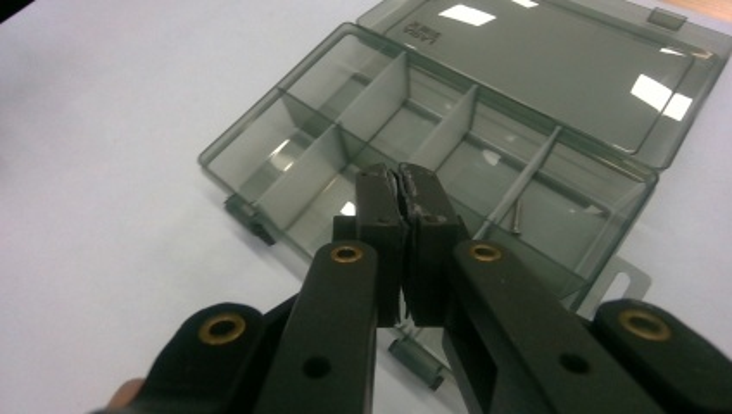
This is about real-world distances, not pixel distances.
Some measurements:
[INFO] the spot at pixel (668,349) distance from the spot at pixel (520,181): 131 mm
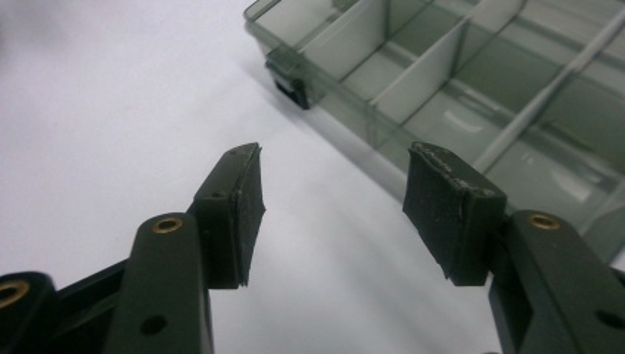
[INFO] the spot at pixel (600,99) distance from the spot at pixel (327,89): 111 mm
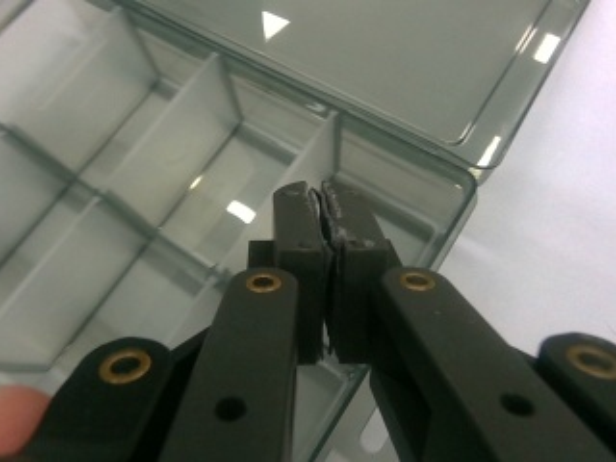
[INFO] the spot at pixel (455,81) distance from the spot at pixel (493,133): 28 mm
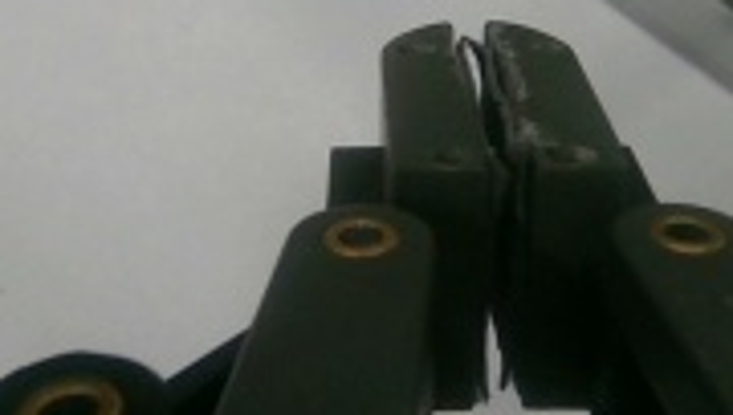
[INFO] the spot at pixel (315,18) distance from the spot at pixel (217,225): 48 mm
